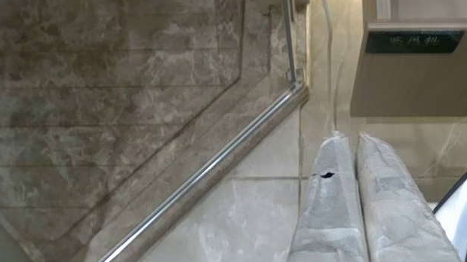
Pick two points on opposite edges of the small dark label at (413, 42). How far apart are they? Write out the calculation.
True size ≈ 9.7 cm
Edges: (367, 42), (459, 42)
Apparent size = 459 − 367 = 92 px
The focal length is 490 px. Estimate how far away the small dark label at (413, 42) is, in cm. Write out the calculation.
Depth = focal length × true size / apparent size = 490 × 9.7 / 92 = 51.7 cm
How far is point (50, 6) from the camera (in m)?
1.01
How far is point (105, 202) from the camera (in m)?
0.90
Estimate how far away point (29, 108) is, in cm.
94.4
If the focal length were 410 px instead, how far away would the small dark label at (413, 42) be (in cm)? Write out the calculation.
Depth = focal length × true size / apparent size = 410 × 9.7 / 92 = 43.2 cm
